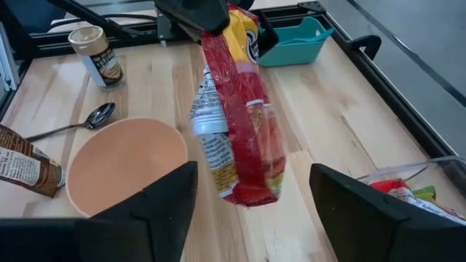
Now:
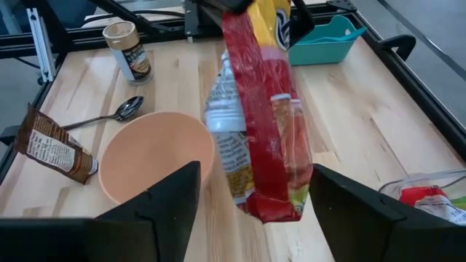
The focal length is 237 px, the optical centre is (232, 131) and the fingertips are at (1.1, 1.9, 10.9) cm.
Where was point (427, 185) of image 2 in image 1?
[392, 179]
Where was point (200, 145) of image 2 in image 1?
[173, 150]
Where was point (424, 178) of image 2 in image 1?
[391, 172]
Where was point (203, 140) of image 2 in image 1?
[176, 145]
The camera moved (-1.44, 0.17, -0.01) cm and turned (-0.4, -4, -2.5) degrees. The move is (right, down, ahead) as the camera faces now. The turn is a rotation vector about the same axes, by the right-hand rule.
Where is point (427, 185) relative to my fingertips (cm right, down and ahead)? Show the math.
Match in image 1: (392, 179)
Lens distortion: small, but the parallax is too slight for a reliable depth
Depth: about 25.5 cm
Right of the camera: about 21.2 cm
Down from the camera: about 5.9 cm
Offset = (right, down, depth) - fingertips = (21.2, 5.9, 25.5) - (1.1, 1.9, 10.9) = (20.1, 4.0, 14.6) cm
If I closed now, would that point be between the fingertips? no
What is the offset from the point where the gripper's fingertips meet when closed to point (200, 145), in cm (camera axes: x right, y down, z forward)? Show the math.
Match in image 1: (173, 150)
Lens distortion: small
Without the rotation = (173, 150) rotated by (0.4, 4, 2.5) degrees = (190, 146)
Shift in x = 190 - 200 = -10 px
Pixels from centre = 190 - 232 = -42 px
Depth = (focal length * move right - pixels from centre * move ahead) / shift = (237 * (-1.44) - (-42) * (-0.01)) / (-10) = (-341.28 - 0.42) / (-10) = -341.7 / (-10) = 34.2 cm
Right of the camera = (x - centre x) * depth / focal length = (200 - 232) * 34.2 / 237 = -4.6 cm
Down from the camera = (y - centre y) * depth / focal length = (145 - 131) * 34.2 / 237 = 2.0 cm
Offset = (right, down, depth) - fingertips = (-4.6, 2.0, 34.2) - (1.1, 1.9, 10.9) = (-5.7, 0.1, 23.3) cm
If I closed now, would that point be between the fingertips? no
